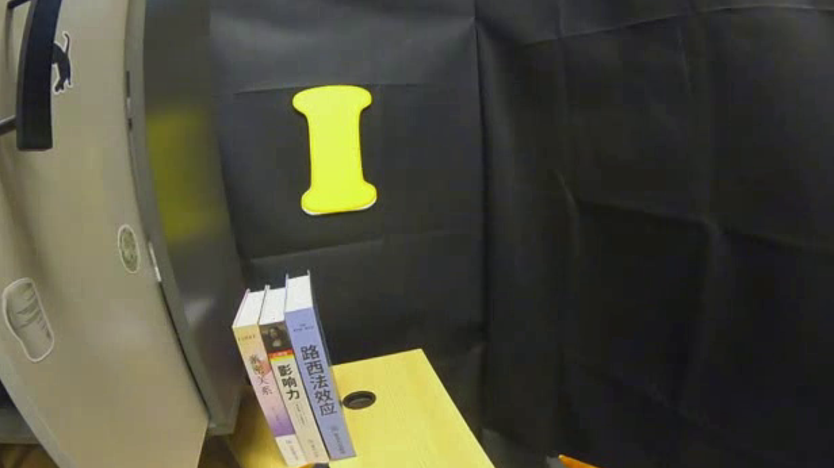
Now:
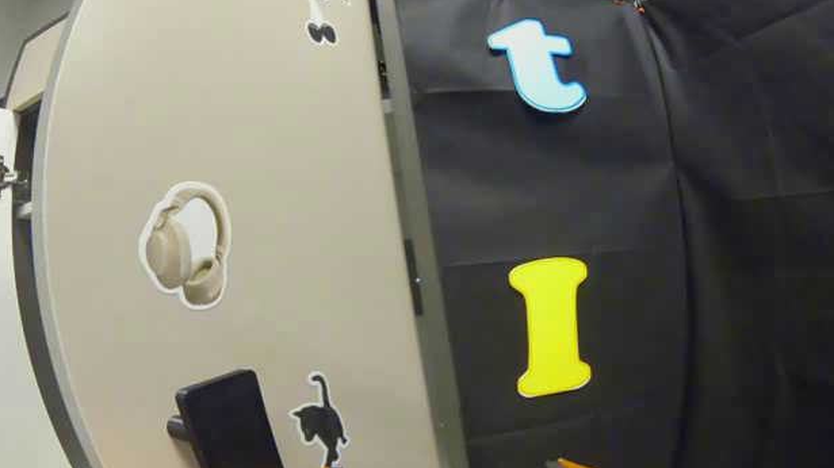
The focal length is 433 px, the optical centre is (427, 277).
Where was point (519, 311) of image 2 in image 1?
[301, 131]
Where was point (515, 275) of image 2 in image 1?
[298, 99]
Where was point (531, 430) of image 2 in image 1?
[323, 250]
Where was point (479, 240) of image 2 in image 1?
[270, 71]
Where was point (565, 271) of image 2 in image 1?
[348, 97]
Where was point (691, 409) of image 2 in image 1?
[496, 248]
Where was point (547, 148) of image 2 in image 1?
[348, 2]
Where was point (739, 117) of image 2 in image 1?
out of view
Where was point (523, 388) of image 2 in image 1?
[306, 205]
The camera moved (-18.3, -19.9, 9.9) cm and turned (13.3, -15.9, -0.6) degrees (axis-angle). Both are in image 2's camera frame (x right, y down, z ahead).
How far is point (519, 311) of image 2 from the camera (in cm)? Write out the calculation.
In image 1: (301, 131)
Lens distortion: too large to triangulate
Estimated depth ≈ 78.2 cm
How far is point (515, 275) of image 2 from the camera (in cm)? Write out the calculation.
In image 1: (298, 99)
Lens distortion: too large to triangulate
Estimated depth ≈ 78.2 cm
